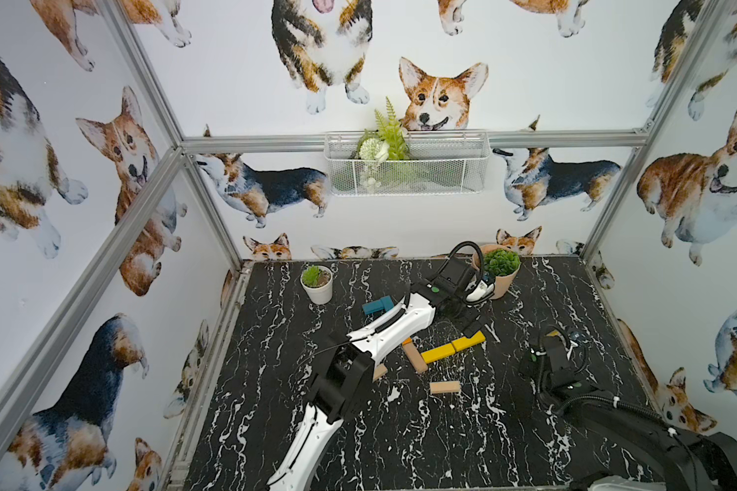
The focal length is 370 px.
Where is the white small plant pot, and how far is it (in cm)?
(317, 282), 106.7 cm
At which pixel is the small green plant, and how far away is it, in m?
(311, 274), 1.053 m
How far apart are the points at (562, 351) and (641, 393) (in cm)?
42.5
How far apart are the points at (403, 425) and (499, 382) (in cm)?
27.1
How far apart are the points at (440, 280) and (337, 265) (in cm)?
54.8
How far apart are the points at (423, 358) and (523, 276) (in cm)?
46.2
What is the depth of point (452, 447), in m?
0.854
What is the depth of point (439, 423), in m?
0.891
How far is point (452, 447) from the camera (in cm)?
85.3
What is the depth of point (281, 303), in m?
1.137
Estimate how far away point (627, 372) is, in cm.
97.7
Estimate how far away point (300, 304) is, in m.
1.131
